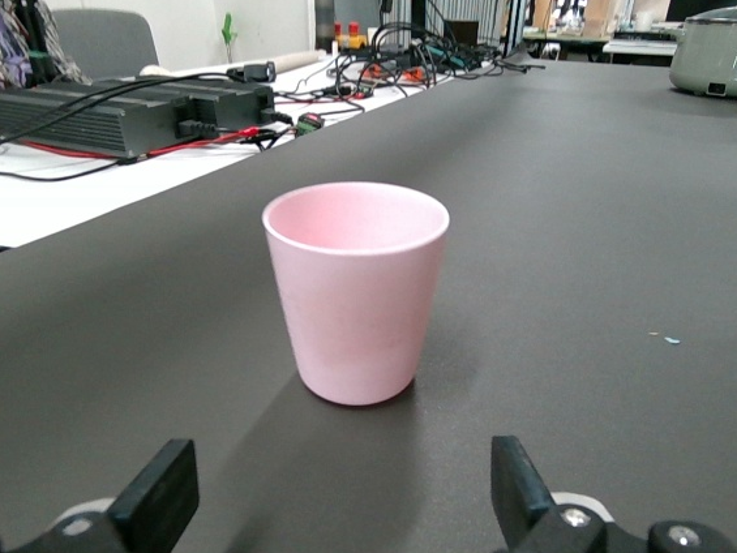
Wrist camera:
How far ahead of the fingertips is the small light-pink plastic cup, measured along the gripper's pointing direction? A rough figure will do. Tell me briefly. -> 34 mm along the approach axis.
Does the direction the gripper faces take it within 19 mm of the small light-pink plastic cup? Yes or no? -> No
